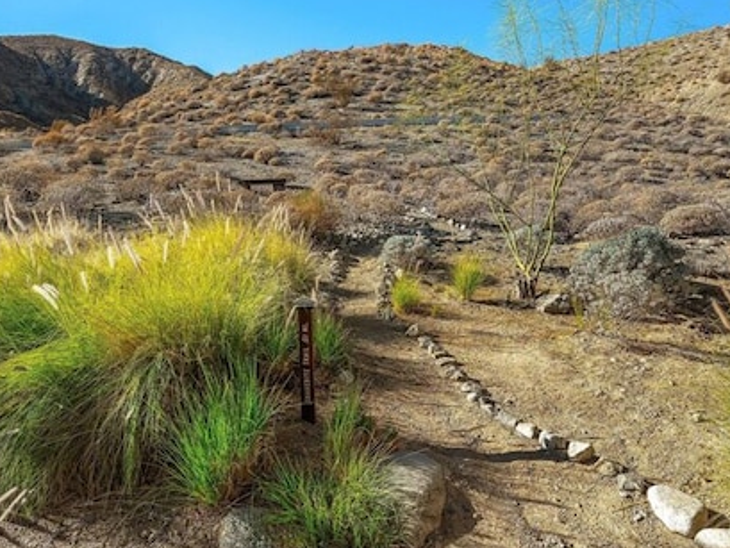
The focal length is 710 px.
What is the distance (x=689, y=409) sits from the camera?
4450 millimetres

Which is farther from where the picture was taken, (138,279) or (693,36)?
(693,36)

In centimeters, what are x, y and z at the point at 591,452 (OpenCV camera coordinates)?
(119, 94, 379)

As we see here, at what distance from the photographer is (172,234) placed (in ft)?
17.7

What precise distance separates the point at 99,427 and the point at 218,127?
2455cm

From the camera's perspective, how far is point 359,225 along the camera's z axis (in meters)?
11.9

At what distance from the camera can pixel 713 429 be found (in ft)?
13.6

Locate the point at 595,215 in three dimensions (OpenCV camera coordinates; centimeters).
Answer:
(379, -97, 1195)

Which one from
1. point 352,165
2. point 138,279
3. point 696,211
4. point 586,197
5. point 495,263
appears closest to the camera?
point 138,279

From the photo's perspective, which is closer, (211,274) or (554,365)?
(211,274)

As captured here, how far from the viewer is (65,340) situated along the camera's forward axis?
3.40 meters

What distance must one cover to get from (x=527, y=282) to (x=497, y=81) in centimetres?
404

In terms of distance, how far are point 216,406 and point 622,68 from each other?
8718 mm

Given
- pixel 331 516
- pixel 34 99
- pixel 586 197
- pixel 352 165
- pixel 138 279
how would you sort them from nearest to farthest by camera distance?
pixel 331 516
pixel 138 279
pixel 586 197
pixel 352 165
pixel 34 99

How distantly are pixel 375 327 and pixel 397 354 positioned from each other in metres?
0.77

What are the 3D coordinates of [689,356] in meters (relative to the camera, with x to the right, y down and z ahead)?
(2.45, 0.62, 5.48)

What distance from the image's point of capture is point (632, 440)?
4027 millimetres

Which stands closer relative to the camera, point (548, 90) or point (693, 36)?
point (548, 90)

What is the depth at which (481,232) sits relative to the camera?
11.3 meters

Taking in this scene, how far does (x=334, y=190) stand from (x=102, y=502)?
12438mm

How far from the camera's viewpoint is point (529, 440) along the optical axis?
13.2ft

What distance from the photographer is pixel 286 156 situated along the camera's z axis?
66.8ft

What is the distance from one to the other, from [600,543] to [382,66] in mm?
37967
